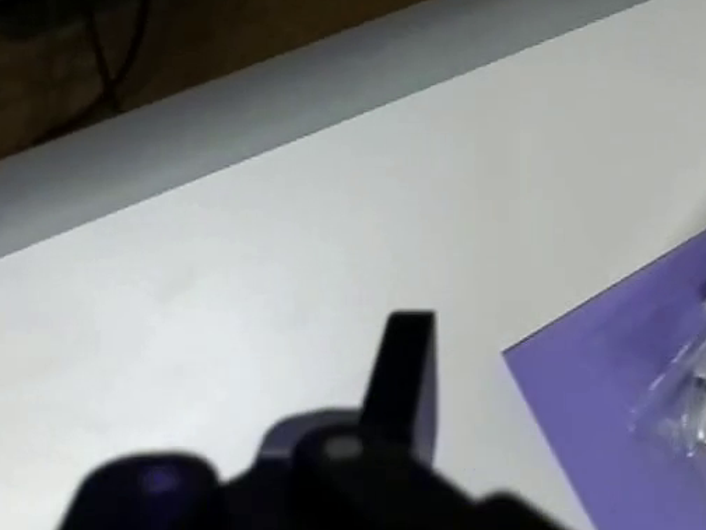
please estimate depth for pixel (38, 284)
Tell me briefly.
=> From the lens, pixel (38, 284) is about 45 cm away.
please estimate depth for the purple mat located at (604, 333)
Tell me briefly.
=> From the lens, the purple mat located at (604, 333) is about 49 cm away.
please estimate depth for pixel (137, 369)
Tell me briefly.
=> From the lens, pixel (137, 369) is about 47 cm away.
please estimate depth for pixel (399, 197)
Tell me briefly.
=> From the lens, pixel (399, 197) is about 46 cm away.
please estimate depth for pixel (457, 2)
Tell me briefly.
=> From the lens, pixel (457, 2) is about 46 cm away.
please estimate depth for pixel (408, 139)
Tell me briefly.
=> From the lens, pixel (408, 139) is about 46 cm away.
